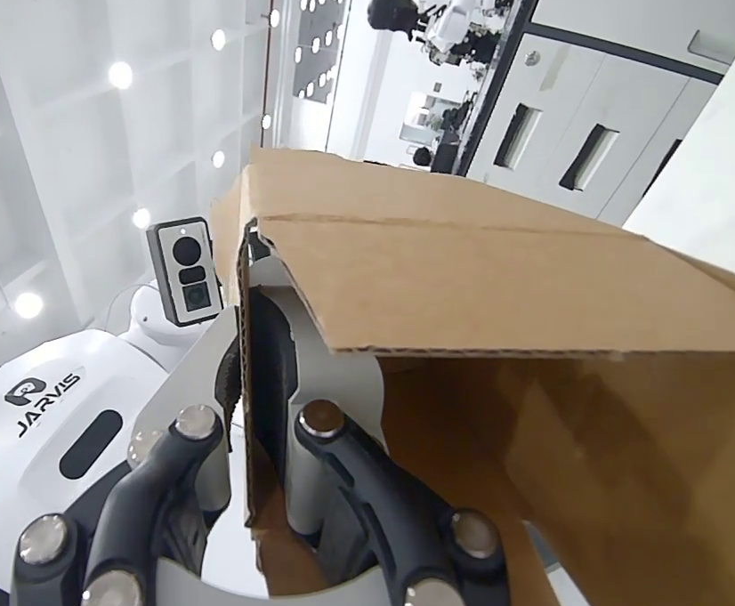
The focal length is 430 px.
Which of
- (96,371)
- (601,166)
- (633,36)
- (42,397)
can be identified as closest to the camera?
(42,397)

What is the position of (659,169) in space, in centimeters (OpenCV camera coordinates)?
(50.8, -23.4, 83.6)

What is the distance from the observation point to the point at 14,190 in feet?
8.898

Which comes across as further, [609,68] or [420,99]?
[420,99]

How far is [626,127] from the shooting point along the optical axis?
31.98 inches

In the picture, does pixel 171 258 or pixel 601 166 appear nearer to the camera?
pixel 171 258

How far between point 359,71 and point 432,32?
5531 millimetres

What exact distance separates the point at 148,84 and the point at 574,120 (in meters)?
4.284

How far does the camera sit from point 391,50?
6.655 m

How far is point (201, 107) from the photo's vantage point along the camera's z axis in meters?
4.733

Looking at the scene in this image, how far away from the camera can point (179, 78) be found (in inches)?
167.67

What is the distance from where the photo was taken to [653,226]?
0.546 meters

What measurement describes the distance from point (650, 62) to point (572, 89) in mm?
114

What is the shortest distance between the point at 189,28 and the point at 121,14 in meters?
1.081

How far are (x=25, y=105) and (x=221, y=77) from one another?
9.547 ft

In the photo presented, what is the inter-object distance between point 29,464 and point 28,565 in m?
0.312

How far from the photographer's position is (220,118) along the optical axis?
5151 mm

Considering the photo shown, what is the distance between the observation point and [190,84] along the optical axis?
4.448 meters

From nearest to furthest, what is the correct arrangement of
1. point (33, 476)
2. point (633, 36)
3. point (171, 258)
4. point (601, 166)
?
1. point (171, 258)
2. point (33, 476)
3. point (633, 36)
4. point (601, 166)

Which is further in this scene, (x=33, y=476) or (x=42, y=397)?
(x=42, y=397)

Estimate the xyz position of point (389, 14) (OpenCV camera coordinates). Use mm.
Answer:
(86, -1265, 1922)

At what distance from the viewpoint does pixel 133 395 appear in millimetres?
361

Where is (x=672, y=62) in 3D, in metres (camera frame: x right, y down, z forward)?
(0.471, -0.372, 0.730)
